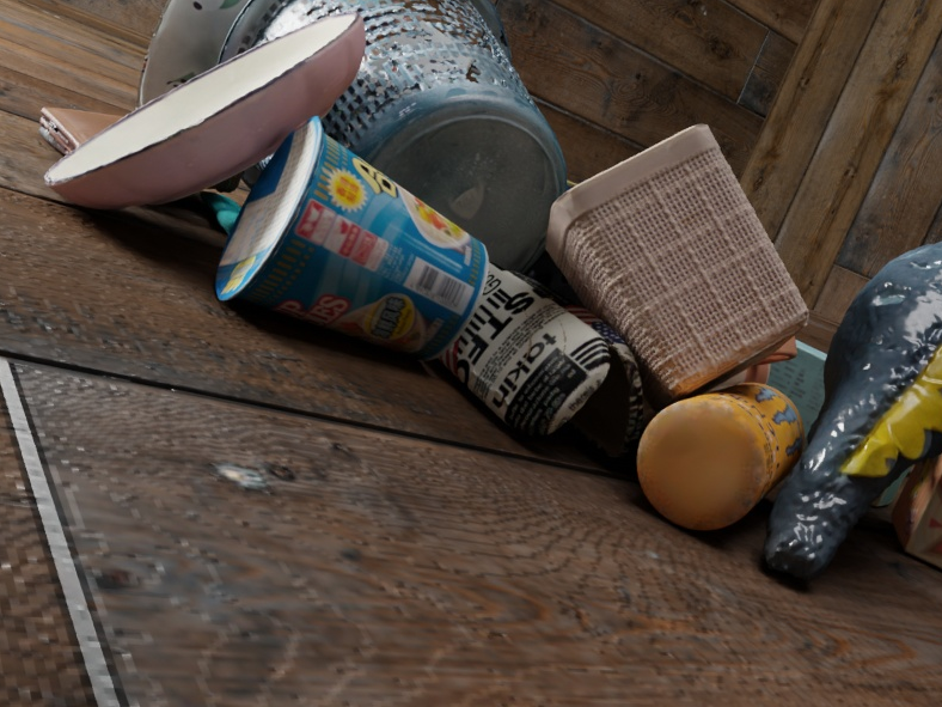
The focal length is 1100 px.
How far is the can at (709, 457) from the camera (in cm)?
54.2
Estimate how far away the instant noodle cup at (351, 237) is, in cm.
55.0
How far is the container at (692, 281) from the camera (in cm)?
55.5
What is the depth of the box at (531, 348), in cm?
57.6
